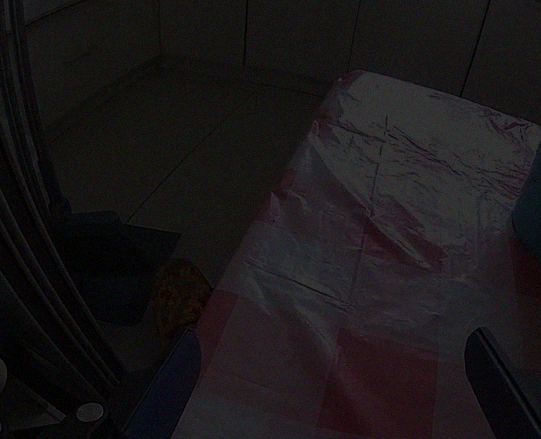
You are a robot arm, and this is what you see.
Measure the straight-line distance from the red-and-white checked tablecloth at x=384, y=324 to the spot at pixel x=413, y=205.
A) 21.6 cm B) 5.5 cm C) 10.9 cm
C)
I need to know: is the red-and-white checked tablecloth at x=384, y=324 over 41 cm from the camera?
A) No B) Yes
A)
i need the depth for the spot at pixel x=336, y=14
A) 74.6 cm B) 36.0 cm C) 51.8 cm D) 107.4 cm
D)
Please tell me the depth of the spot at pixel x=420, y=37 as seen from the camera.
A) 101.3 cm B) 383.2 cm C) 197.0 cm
A)
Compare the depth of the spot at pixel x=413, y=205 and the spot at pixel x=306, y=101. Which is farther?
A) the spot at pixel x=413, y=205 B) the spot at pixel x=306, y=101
B)
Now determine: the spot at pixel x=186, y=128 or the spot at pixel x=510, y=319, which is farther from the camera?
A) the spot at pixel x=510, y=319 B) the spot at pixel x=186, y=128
B)
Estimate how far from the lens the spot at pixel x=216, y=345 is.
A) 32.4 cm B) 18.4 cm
B)
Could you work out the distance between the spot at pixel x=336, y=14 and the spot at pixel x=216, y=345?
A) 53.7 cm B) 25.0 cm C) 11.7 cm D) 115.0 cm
D)
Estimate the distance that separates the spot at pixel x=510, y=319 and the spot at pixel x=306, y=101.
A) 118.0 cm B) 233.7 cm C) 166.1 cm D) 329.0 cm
A)
